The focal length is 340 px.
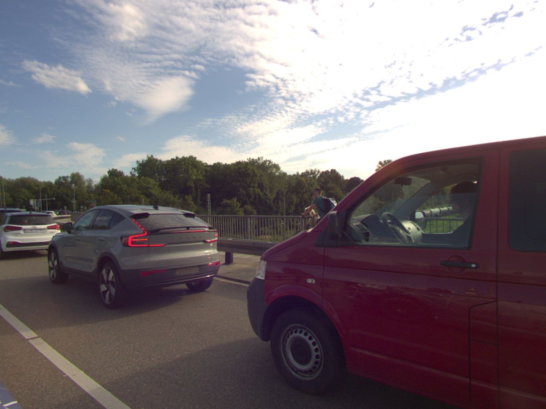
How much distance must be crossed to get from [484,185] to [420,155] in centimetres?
51

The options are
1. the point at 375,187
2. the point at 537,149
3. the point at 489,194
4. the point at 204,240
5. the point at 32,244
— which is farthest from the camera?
the point at 32,244

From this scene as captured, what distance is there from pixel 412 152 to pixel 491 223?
70 centimetres

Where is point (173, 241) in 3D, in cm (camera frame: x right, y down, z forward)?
(-150, 54, 505)

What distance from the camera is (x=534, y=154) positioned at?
2.08m

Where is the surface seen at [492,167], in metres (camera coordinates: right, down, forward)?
(1.36, -0.22, 2.21)

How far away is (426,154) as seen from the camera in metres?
2.41

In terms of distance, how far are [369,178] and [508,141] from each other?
0.86 metres

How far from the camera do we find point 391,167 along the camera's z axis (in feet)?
8.35

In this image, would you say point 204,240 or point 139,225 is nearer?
point 139,225

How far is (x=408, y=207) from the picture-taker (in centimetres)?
384

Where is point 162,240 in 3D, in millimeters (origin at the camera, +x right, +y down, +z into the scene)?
(-1626, 516, 4940)

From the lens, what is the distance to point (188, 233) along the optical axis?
205 inches

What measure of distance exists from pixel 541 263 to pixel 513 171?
0.52 metres

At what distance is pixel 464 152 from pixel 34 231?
12.3 metres

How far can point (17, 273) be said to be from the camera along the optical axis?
798 centimetres

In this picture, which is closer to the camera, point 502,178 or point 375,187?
point 502,178

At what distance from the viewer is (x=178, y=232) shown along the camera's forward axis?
16.6ft

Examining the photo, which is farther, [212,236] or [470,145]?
[212,236]

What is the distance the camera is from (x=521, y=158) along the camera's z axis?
81.3 inches

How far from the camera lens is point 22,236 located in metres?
10.4

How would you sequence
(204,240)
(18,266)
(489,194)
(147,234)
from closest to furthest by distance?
(489,194) < (147,234) < (204,240) < (18,266)

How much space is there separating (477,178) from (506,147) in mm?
336
